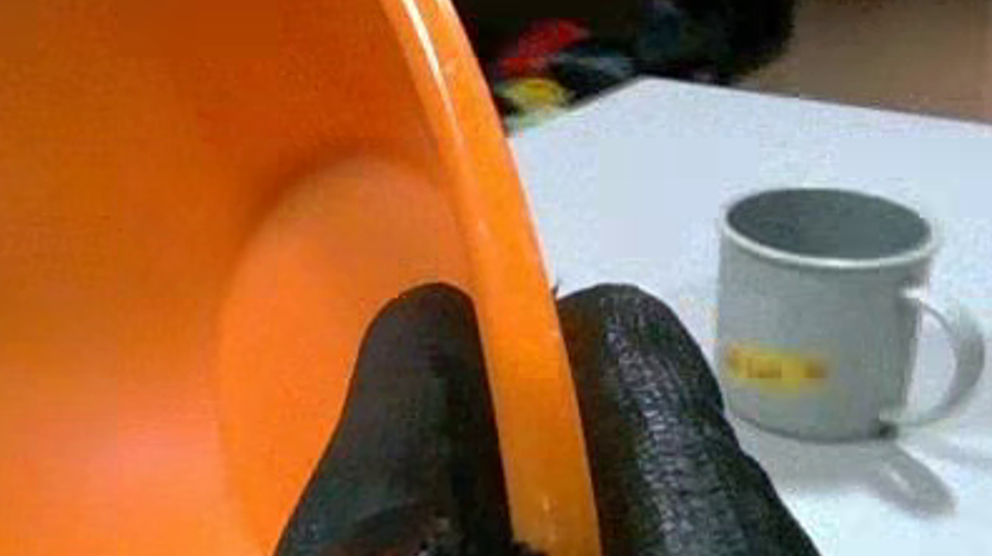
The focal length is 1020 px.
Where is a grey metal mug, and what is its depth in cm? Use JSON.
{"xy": [830, 314], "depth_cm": 39.7}
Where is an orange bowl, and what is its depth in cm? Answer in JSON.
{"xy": [111, 284], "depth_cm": 17.8}
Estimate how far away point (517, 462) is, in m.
0.06
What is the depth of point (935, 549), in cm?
36.2
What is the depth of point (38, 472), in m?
0.18
